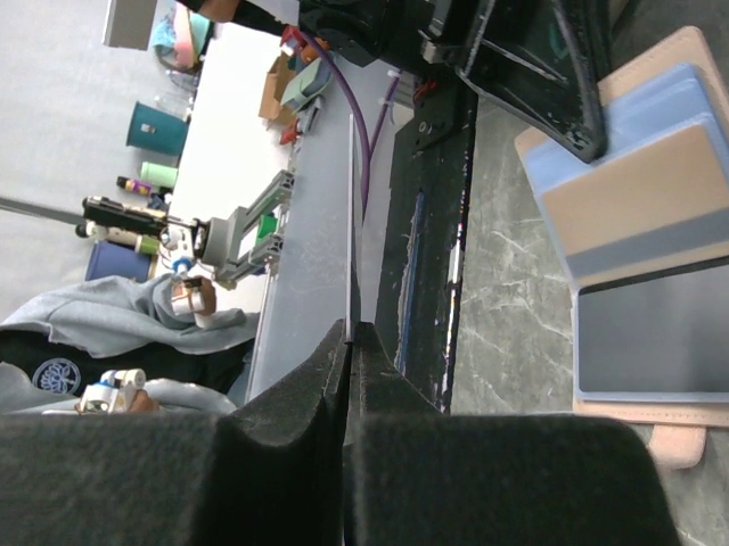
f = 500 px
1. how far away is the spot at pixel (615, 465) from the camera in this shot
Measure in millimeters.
About 31 mm.
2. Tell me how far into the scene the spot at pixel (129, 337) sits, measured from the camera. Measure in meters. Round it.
About 1.11 m.
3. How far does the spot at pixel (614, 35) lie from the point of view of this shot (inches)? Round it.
About 11 in.
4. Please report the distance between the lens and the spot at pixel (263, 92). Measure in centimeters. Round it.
About 292 cm.
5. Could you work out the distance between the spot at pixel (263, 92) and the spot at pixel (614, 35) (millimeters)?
About 2888 mm.
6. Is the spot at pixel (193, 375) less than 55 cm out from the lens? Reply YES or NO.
NO.
